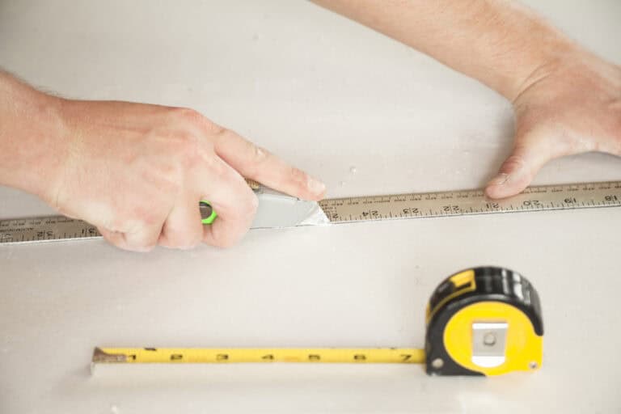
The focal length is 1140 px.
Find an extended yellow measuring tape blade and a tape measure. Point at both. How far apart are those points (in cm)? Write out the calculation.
Extended yellow measuring tape blade: at (257, 355), depth ~ 65.2 cm
Tape measure: at (454, 335), depth ~ 61.9 cm
Difference across the image ~ 10.9 cm
Depth difference = 65.2 - 61.9 = 3.3 cm
Distance = sqrt(difference across the image**2 + depth difference**2) = sqrt(10.9**2 + 3.3**2) = 11.4 cm
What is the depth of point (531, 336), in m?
0.618
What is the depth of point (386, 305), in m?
0.679
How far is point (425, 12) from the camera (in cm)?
78.0
